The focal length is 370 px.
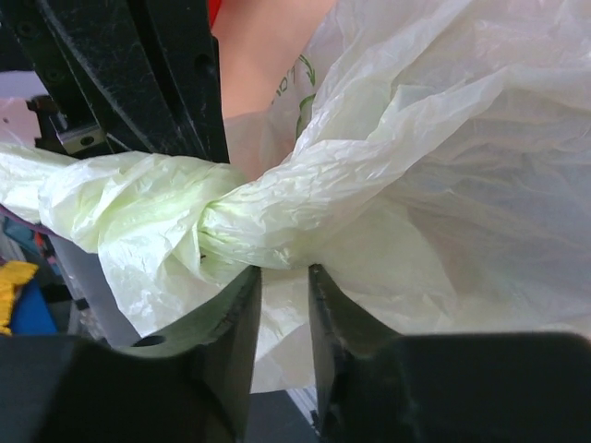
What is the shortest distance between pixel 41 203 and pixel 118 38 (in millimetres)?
70

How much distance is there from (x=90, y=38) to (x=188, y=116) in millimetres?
39

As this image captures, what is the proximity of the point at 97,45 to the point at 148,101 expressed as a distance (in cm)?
2.2

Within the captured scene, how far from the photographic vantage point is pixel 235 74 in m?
0.397

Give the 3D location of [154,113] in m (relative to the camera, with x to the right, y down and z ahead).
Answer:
(-0.051, -0.039, 0.129)

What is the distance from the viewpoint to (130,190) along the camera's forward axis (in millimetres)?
135

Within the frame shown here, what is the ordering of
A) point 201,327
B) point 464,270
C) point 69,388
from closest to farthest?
1. point 69,388
2. point 201,327
3. point 464,270

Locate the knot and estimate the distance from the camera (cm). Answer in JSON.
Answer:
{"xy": [222, 231], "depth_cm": 13.3}

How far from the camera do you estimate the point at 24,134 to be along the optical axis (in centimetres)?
43.4

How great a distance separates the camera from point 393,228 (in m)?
0.219

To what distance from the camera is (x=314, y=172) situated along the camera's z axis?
0.407 feet

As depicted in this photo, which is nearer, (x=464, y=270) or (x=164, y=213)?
(x=164, y=213)

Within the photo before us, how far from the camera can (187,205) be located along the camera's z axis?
13.3 centimetres

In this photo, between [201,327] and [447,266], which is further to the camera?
[447,266]

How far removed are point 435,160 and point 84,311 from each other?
89.3 centimetres

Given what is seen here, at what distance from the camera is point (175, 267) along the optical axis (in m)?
0.141

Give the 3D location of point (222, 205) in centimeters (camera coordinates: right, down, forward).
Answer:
(-2.7, -0.7, 13.3)

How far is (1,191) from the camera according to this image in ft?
0.485
